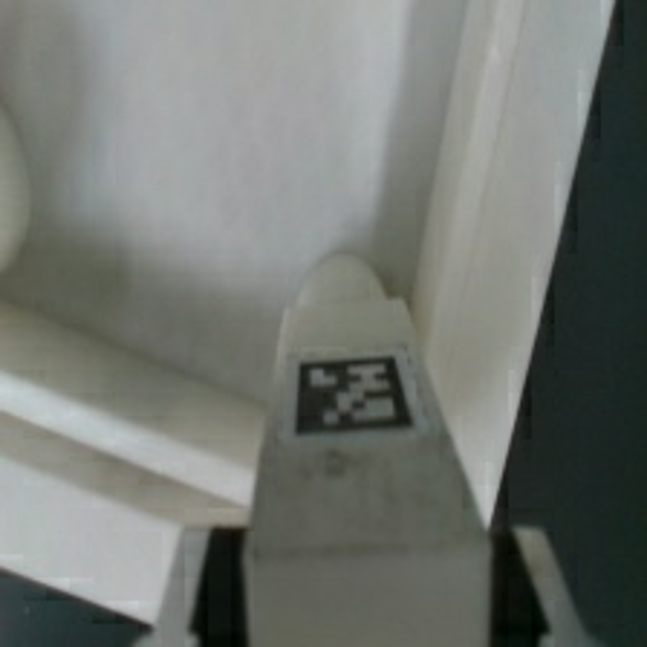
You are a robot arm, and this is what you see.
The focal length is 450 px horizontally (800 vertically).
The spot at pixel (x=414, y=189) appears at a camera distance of 140 mm.
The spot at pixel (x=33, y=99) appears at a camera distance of 133 mm.
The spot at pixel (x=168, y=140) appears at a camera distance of 136 mm.
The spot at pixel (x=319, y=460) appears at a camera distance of 69 mm.
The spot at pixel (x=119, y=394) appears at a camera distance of 132 mm.
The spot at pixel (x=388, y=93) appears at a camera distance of 136 mm.
